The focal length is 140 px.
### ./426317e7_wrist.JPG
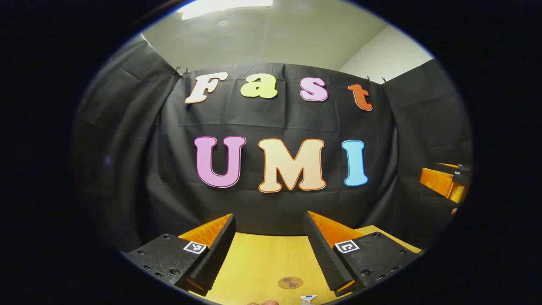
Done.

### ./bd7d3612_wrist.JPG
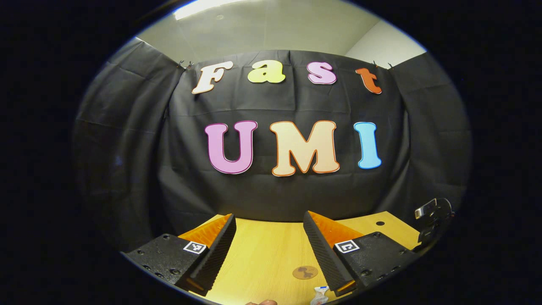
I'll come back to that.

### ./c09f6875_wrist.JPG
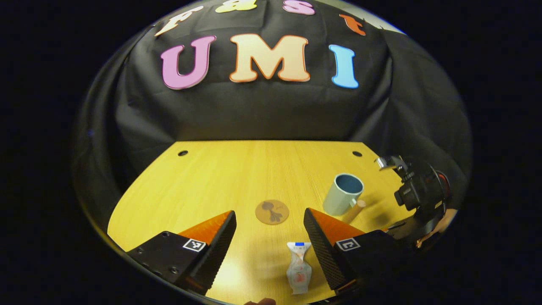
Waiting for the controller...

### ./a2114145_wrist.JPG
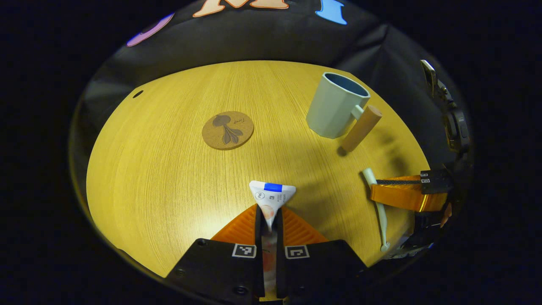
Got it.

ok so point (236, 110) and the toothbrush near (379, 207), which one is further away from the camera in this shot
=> point (236, 110)
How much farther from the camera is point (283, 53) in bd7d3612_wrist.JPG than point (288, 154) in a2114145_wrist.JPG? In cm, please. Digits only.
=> 46.4
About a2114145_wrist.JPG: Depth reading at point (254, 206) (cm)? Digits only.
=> 13.2
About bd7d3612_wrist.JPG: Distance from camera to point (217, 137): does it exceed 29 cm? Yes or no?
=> Yes.
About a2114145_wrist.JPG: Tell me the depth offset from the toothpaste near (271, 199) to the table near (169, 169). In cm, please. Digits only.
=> 2.4
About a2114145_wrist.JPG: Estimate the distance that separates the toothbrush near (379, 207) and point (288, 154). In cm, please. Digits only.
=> 16.9
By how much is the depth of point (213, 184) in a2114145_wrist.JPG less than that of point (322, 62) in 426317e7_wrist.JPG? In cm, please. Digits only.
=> 156.4
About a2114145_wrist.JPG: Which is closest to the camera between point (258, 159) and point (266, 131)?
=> point (258, 159)
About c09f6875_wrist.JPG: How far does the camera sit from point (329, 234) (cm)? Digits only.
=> 8.2
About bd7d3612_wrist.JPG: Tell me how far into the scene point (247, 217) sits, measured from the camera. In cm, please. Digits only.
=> 69.9
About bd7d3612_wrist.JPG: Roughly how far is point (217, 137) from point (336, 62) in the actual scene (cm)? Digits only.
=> 92.9
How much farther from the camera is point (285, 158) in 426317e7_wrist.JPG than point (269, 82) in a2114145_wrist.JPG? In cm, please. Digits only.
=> 36.8
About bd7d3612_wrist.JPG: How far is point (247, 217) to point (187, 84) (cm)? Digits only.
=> 104.9
